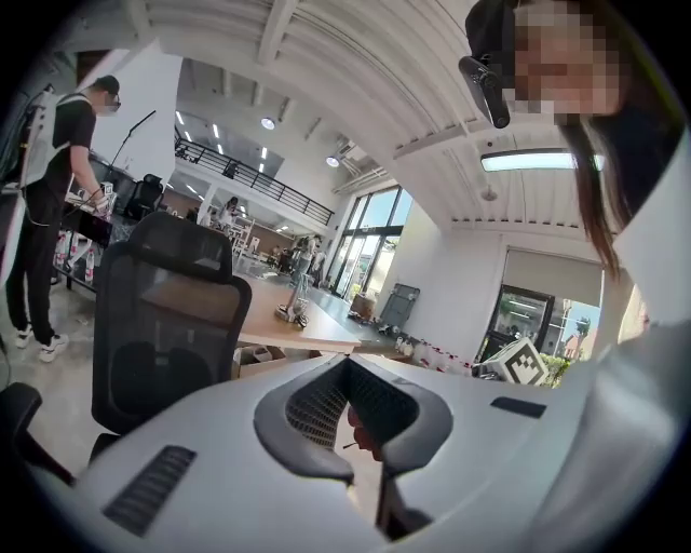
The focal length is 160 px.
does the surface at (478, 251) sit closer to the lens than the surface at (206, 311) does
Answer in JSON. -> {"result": false}
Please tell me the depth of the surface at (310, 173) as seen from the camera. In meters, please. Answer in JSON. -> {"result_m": 6.37}
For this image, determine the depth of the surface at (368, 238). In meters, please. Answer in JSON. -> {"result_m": 5.74}
